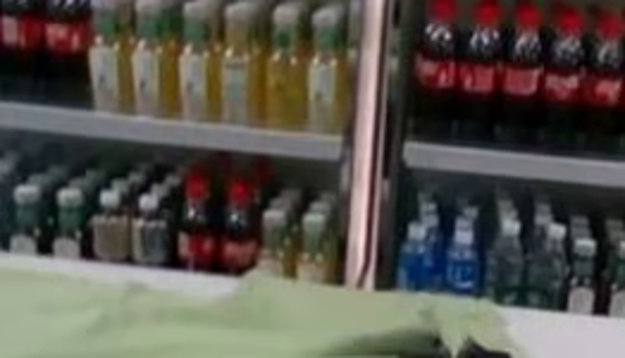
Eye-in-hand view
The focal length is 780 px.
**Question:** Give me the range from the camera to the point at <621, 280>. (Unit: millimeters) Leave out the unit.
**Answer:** 1290

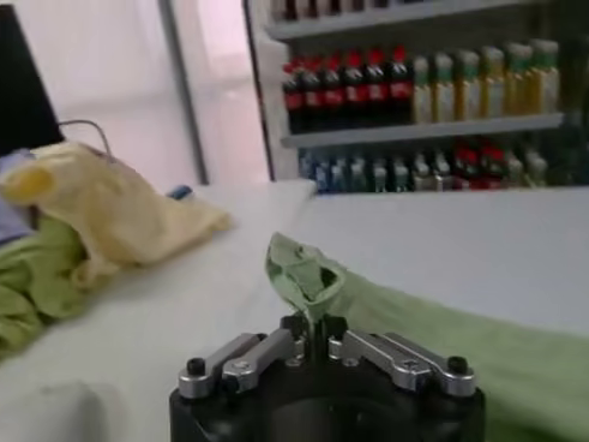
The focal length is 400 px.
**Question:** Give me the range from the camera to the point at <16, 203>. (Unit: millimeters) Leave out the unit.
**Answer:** 423

